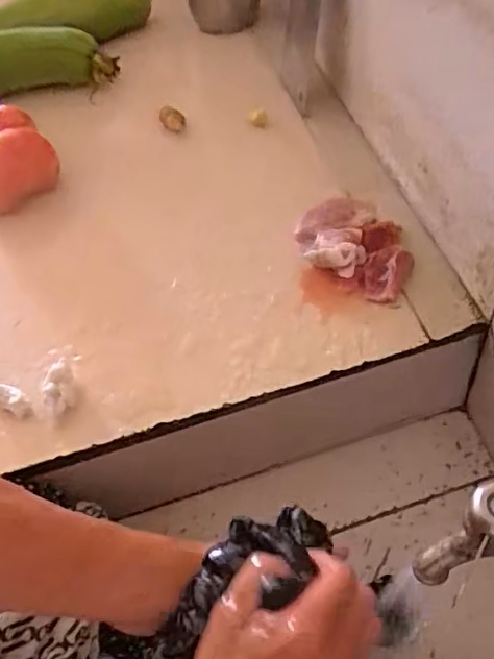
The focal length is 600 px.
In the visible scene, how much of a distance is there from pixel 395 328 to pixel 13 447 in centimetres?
33.1

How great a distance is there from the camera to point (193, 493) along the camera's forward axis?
1.906ft

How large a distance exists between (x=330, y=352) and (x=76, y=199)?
0.453 metres

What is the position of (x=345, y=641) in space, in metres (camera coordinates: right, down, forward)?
(0.050, 0.158, 0.289)

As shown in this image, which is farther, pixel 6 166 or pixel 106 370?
pixel 6 166

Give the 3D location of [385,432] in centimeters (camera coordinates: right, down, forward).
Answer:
(14.0, 10.4, 59.2)

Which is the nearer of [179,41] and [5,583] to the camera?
[5,583]

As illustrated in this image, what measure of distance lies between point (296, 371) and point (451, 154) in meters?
0.216

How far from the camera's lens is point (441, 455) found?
578 mm

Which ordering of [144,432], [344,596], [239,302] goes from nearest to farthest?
[344,596] < [144,432] < [239,302]

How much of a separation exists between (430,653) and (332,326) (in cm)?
28.4

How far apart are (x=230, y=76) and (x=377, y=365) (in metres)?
0.487

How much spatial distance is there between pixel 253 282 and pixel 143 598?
31.8 cm

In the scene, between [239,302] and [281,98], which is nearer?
[239,302]

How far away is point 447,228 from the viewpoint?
52.6cm

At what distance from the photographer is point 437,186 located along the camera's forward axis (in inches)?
20.77

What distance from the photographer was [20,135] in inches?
27.11

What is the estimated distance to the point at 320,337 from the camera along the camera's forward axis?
518 mm

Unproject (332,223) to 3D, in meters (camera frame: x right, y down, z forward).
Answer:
(0.080, -0.096, 0.559)

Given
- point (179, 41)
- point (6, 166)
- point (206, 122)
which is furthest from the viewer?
point (179, 41)

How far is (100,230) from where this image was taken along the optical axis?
779 mm

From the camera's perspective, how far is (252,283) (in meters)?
0.577

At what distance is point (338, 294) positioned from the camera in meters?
0.543
